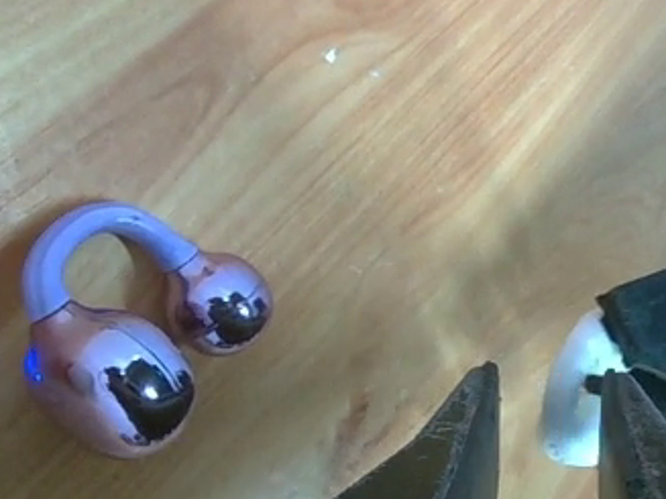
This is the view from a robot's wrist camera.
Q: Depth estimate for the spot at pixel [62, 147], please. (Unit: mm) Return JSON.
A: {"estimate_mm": 107}
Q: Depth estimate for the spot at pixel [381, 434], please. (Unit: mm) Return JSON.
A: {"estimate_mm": 152}
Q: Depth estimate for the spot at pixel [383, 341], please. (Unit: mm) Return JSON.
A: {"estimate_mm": 149}
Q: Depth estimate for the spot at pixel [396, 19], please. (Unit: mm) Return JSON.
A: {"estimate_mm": 138}
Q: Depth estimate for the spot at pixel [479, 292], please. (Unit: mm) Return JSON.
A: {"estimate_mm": 164}
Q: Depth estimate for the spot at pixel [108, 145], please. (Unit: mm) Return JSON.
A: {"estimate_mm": 111}
